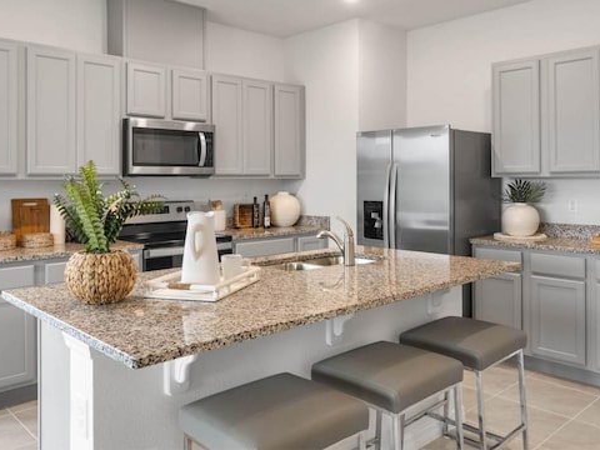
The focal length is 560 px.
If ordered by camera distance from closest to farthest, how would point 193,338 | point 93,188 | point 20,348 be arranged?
point 193,338 → point 93,188 → point 20,348

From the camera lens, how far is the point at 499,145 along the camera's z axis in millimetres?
4158

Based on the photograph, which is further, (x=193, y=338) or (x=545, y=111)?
(x=545, y=111)

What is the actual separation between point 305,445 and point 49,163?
2.88m

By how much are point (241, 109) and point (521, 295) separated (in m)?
2.63

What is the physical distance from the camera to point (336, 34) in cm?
492

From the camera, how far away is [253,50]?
5.22m

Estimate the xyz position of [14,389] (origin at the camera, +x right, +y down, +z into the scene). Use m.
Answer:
(-1.68, 0.97, 3.33)

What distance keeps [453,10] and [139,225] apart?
3060 millimetres

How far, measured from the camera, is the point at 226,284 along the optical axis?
1.99 m

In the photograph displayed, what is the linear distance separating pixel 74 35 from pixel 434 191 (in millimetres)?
2837

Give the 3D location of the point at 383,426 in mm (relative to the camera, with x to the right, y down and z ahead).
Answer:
(371, 900, 2507)

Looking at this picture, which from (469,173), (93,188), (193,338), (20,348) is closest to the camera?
(193,338)

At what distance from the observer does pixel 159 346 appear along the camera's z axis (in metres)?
1.38

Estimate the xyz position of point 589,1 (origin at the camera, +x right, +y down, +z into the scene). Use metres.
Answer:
(2.08, -1.60, 4.03)

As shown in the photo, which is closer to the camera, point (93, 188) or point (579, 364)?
point (93, 188)

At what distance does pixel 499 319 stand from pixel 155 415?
2897 millimetres

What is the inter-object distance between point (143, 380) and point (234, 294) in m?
0.43

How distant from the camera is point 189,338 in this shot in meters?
1.45

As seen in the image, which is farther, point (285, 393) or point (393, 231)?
point (393, 231)

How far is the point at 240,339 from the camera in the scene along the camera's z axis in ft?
4.92

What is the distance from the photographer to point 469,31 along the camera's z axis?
4733 mm

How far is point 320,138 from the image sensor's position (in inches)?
200
